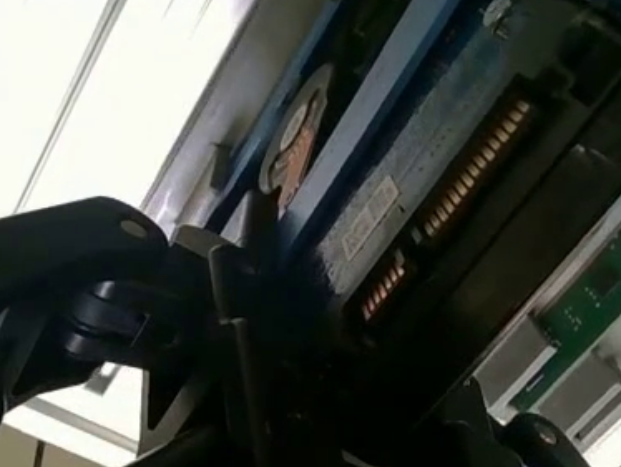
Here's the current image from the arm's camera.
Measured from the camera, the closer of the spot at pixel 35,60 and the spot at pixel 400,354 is the spot at pixel 400,354.
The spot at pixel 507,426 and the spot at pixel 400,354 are 36 millimetres apart.
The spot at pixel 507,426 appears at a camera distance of 120 millimetres.
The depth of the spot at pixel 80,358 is 99 millimetres.
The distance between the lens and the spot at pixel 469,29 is 106 millimetres.
